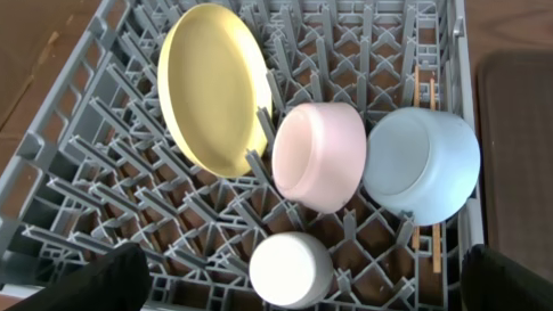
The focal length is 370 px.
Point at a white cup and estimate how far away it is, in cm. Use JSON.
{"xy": [291, 264], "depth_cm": 30.5}
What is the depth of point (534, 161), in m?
0.424
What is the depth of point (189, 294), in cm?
39.9
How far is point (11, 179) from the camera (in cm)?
40.2
